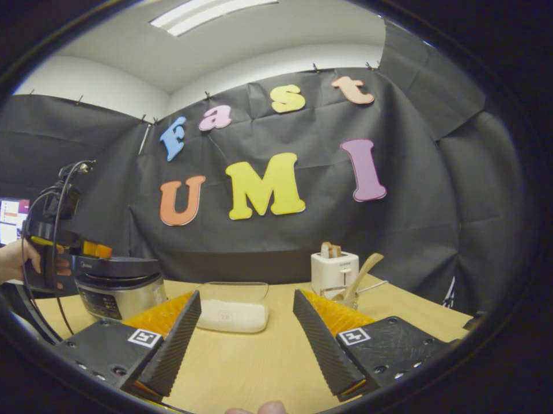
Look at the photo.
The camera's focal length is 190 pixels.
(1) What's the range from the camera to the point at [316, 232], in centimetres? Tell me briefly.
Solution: The z-distance from the camera to the point at [316, 232] is 77.1 centimetres.
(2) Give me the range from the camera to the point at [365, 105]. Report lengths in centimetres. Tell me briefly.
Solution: The point at [365, 105] has a depth from the camera of 81.6 centimetres.
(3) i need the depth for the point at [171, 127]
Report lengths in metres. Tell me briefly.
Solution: The point at [171, 127] has a depth from the camera of 1.159 metres.
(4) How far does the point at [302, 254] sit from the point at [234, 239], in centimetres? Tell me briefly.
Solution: As the crow flies, the point at [234, 239] to the point at [302, 254] is 32.2 centimetres.
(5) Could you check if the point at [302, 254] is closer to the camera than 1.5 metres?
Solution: yes
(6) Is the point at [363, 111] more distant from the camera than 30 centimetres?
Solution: yes
